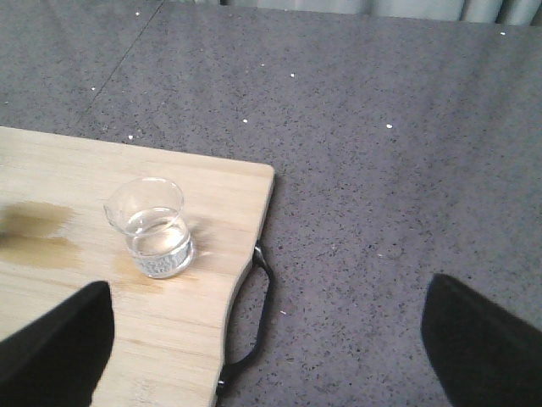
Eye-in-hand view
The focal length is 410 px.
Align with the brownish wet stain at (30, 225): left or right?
Going by the photo, left.
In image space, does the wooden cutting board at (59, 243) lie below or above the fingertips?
In the image, the wooden cutting board at (59, 243) is above the fingertips.
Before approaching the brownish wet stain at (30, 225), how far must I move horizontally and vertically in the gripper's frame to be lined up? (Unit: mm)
The sideways and vertical offset from the gripper's axis to the brownish wet stain at (30, 225) is 194 mm to the left and 71 mm down.
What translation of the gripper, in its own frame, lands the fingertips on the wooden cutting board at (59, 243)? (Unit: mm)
You'd move 165 mm to the left, 79 mm down and 195 mm forward.
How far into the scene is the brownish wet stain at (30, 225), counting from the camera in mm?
337 mm from the camera.
